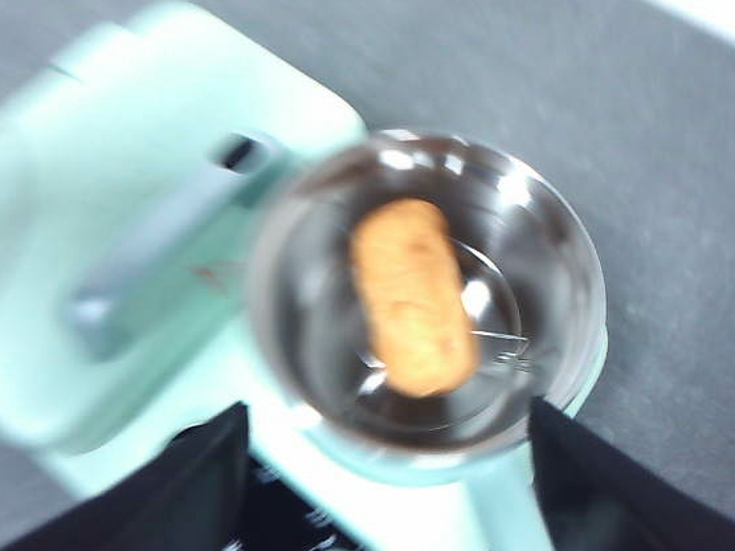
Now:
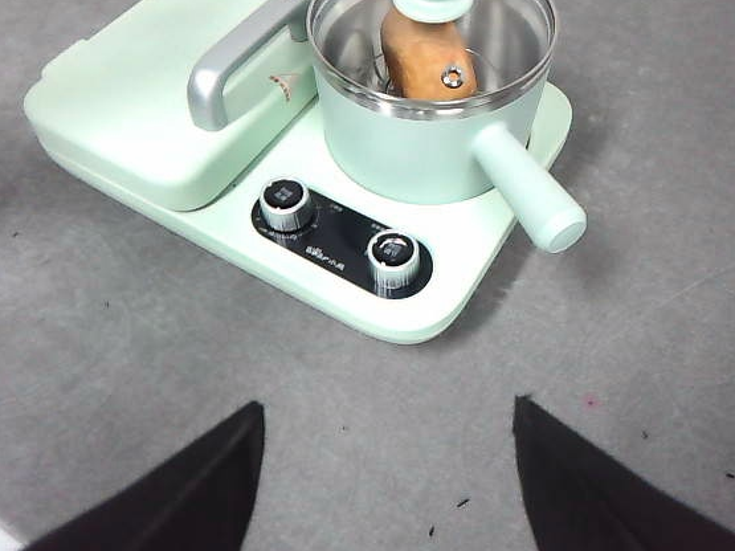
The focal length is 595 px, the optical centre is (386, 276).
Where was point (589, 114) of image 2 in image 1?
[628, 302]
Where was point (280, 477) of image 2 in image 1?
out of view
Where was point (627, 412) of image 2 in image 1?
out of view
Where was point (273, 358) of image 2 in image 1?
out of view
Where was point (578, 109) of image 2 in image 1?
[614, 292]
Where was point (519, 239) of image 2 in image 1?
hidden
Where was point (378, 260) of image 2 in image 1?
out of view
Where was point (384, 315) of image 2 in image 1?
out of view
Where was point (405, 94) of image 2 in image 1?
[376, 355]
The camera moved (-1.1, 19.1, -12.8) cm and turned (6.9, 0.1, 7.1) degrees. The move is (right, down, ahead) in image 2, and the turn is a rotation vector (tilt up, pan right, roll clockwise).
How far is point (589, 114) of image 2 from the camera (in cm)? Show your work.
Match in image 1: (628, 302)
Lens distortion: small
Corrected for the turn = (628, 302) rotated by (-6.9, -0.1, -7.1) degrees = (635, 344)
Disparity in y = 344 - 114 = 230 px
Pixels from centre = 344 - 276 = 68 px
Depth = (focal length * move down - pixels from centre * move ahead) / disparity = (595 * 19.1 - 68 * (-12.8)) / 230 = (11364.5 - (-870.4)) / 230 = 12234.9 / 230 = 53.2 cm
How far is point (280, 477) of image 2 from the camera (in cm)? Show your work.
Match in image 1: out of view, so can't triangulate
Estimated depth ~ 37.3 cm
